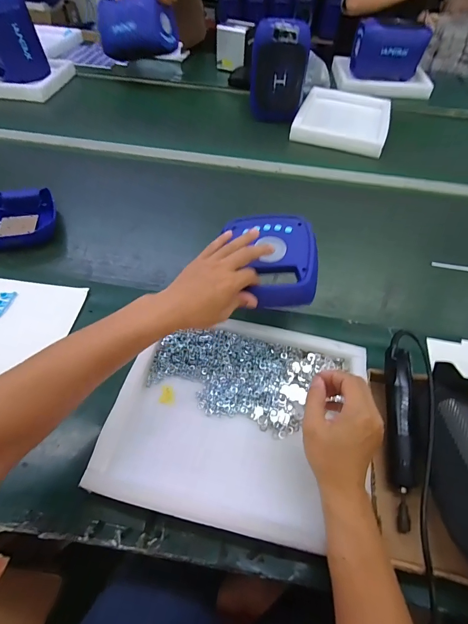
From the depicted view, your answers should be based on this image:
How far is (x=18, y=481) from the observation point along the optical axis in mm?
433

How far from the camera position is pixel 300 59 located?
0.99 m

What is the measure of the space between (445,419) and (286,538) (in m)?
0.28

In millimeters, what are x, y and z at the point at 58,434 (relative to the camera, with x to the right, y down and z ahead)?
(-256, 178, 479)

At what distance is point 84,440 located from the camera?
477 millimetres

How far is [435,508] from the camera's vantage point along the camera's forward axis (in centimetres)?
41.0

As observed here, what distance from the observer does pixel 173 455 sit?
0.46 meters

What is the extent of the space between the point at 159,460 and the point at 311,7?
2737 millimetres

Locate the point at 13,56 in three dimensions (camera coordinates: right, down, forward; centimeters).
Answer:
(-74.0, -85.7, 110.5)

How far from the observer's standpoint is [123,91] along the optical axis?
4.234 feet

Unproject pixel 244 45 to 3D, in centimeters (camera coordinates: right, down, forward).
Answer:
(3.9, -101.1, 124.9)

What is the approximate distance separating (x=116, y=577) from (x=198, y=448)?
247 millimetres

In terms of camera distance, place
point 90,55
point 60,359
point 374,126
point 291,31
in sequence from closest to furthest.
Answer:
point 60,359 < point 291,31 < point 374,126 < point 90,55

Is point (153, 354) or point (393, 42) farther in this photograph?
point (393, 42)

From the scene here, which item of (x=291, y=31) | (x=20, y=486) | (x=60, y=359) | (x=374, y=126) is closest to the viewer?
(x=60, y=359)

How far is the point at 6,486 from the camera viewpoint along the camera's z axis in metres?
0.43

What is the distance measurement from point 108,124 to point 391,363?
1.41 meters

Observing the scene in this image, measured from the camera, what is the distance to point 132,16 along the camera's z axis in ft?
3.63

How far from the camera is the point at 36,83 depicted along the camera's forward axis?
3.832 feet

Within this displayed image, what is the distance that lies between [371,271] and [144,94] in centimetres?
115.7

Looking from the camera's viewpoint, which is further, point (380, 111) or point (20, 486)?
point (380, 111)

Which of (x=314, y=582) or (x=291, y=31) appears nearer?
(x=314, y=582)

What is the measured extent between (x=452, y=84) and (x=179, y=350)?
1.60m
